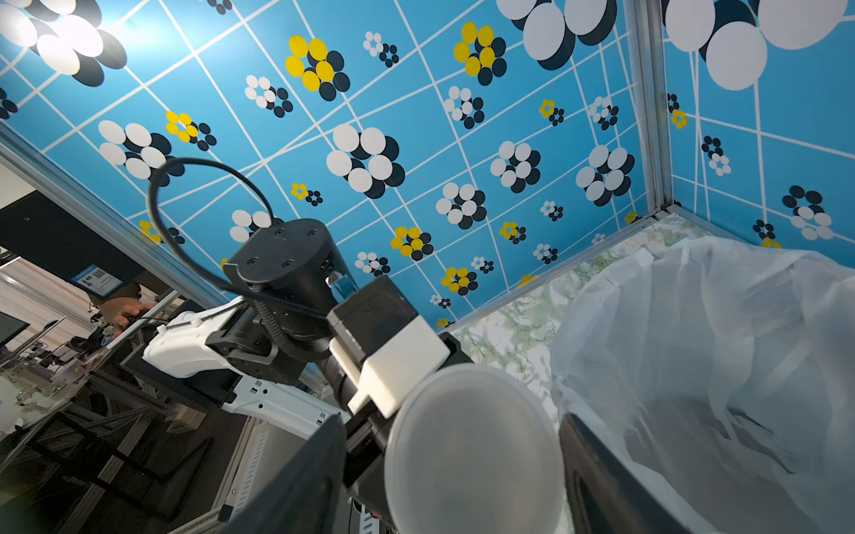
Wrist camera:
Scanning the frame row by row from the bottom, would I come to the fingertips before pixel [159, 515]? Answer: No.
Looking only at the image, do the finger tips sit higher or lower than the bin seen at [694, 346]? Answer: Lower.
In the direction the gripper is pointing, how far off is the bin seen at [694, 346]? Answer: 8.2 in.
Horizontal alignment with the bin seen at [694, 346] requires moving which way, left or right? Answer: Right.
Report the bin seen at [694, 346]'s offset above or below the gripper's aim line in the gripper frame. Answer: Down by 5.9 in.
